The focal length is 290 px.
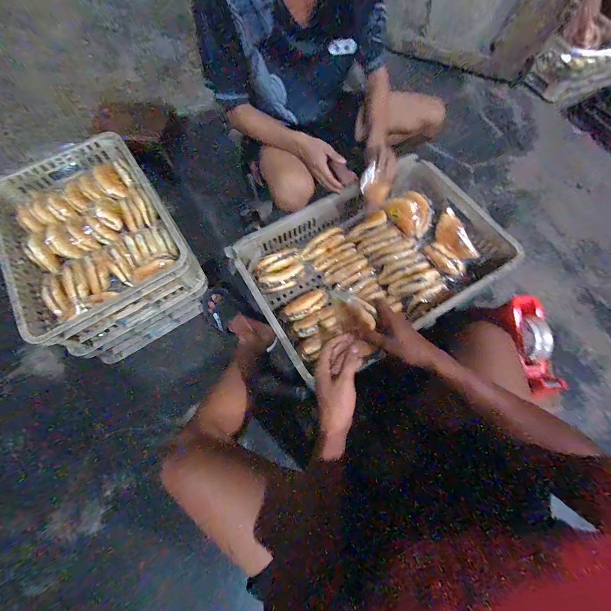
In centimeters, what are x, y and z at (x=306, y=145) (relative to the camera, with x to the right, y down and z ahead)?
(0.3, -39.7, 70.6)

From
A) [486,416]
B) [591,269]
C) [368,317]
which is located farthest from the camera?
[591,269]

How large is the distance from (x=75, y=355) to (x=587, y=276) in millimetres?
1222

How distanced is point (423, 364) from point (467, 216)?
21.53 inches

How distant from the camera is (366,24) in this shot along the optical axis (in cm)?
69.6

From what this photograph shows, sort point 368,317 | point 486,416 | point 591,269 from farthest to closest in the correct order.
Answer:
point 591,269
point 368,317
point 486,416

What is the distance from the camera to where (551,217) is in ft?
2.066

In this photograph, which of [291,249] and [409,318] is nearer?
[409,318]

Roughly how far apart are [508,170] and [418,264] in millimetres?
283

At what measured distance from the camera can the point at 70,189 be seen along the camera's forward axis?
3.036 feet

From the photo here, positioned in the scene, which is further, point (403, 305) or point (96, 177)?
point (96, 177)

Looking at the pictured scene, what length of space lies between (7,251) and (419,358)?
42.15 inches

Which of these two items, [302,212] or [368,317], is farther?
[302,212]

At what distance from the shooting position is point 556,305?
0.629m

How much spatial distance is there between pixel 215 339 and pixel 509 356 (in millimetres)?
787

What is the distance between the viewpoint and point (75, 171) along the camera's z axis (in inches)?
37.32

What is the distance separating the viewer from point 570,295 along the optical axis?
0.618 meters

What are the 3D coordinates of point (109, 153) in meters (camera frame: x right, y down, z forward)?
(-0.659, -0.511, 0.957)

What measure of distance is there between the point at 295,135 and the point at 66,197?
770 mm

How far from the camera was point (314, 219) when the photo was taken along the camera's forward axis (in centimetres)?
80.7

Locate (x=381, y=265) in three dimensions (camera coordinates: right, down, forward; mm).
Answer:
(209, -110, 787)

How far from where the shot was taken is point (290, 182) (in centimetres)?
76.7

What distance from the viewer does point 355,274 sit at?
768 mm
